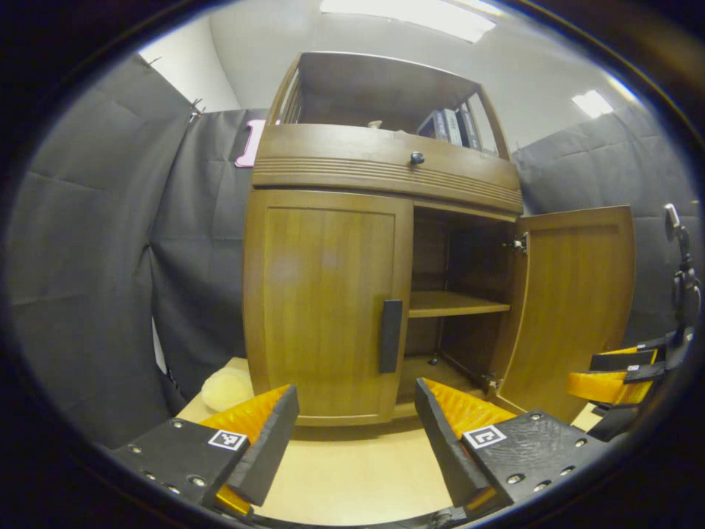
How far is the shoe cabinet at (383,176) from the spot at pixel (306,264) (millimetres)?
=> 210 mm
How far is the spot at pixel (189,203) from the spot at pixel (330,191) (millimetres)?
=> 877 mm
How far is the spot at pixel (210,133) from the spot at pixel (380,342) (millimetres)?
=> 1297 mm
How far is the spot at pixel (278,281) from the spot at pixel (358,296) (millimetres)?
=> 129 mm
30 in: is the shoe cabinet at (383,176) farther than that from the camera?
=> no
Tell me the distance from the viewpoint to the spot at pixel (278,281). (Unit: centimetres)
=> 34.4 cm
